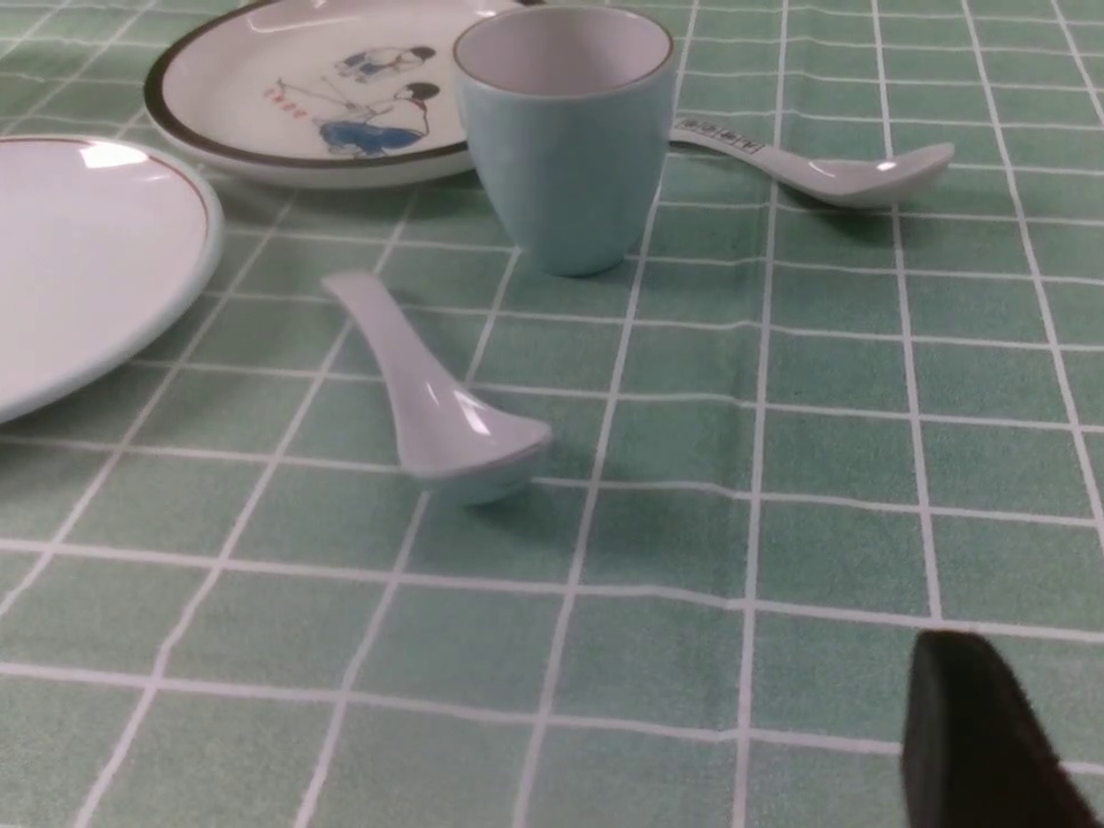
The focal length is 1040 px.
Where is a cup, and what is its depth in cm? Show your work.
Position in the image: (565, 67)
Opposite edges: (467, 140), (667, 140)
Apparent size = 667 - 467 = 200 px
Real size ~ 6.7 cm
Distance from the camera = focal length * real size / apparent size = 1040 * 6.7 / 200 = 34.8 cm
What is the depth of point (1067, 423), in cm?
32.9
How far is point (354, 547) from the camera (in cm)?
29.1
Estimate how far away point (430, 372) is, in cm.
33.1
